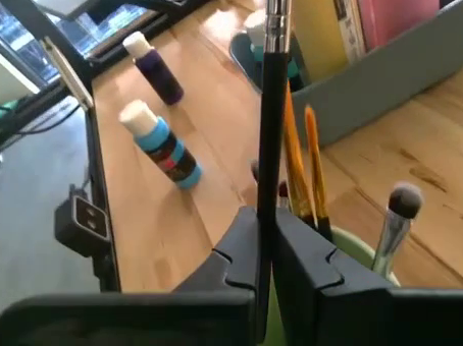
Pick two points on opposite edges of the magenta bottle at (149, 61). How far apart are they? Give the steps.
True size ≈ 10.2 cm
Edge pixels: (131, 35), (176, 102)
Size in the image = sqrt((176 - 131)^2 + (102 - 35)^2) = 81 px
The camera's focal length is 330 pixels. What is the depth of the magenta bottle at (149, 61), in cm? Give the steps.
Depth = focal length * true size / size in the image = 330 * 10.2 / 81 = 41.6 cm
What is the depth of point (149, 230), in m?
0.330
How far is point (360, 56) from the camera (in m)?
0.237
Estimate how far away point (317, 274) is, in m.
0.063
